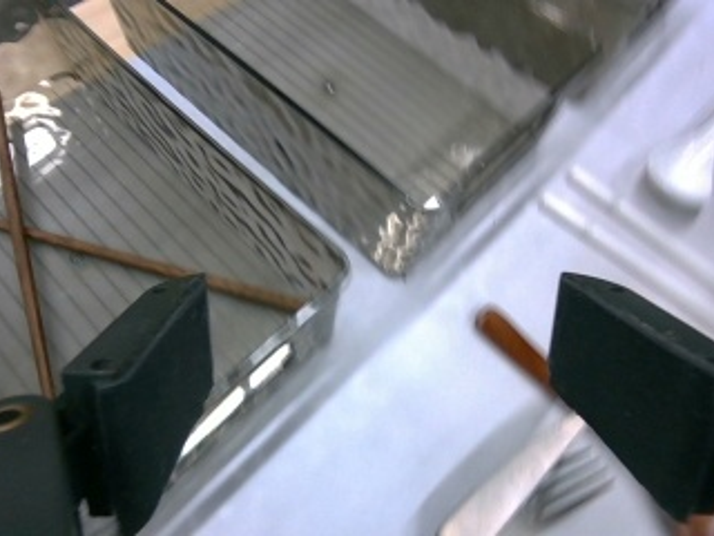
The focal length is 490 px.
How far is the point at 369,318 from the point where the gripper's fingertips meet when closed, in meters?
0.152

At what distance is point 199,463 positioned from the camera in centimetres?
22.5

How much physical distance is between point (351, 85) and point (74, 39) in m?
0.168

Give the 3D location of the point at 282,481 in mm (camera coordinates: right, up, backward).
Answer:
(-35, -100, -226)

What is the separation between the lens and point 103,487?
6.5cm

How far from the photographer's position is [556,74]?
0.946 ft

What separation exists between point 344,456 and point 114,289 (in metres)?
0.149

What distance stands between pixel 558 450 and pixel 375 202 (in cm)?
14.2

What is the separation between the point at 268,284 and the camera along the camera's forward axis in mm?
264

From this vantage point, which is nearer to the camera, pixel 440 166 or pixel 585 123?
pixel 440 166

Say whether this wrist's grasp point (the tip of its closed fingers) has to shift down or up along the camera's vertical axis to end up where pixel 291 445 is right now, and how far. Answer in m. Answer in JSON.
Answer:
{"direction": "down", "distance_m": 0.078}

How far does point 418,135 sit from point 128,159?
183mm

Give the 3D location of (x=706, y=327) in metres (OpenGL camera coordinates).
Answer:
(0.200, -0.034, -0.281)

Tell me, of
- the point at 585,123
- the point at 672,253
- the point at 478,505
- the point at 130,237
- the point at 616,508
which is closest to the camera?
the point at 478,505

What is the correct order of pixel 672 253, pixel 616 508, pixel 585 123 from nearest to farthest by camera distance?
pixel 616 508
pixel 672 253
pixel 585 123

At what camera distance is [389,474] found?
0.232 metres

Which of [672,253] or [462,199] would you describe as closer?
[462,199]

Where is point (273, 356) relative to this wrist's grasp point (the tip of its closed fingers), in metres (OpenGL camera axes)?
(-0.039, -0.027, -0.074)

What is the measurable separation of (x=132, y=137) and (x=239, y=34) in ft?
0.367

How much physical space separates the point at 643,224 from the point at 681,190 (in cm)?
2.8

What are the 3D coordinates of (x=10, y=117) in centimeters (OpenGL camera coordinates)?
(-21.8, 9.5, -29.6)

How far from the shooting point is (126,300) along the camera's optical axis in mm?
252

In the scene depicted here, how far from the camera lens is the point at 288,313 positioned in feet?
0.849

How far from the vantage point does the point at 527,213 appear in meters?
0.303

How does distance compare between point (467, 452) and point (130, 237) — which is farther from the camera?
point (130, 237)

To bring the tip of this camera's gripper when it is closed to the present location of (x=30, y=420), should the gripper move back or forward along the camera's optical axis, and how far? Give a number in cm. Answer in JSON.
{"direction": "back", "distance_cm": 5.3}

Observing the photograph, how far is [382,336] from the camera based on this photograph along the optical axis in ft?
0.855
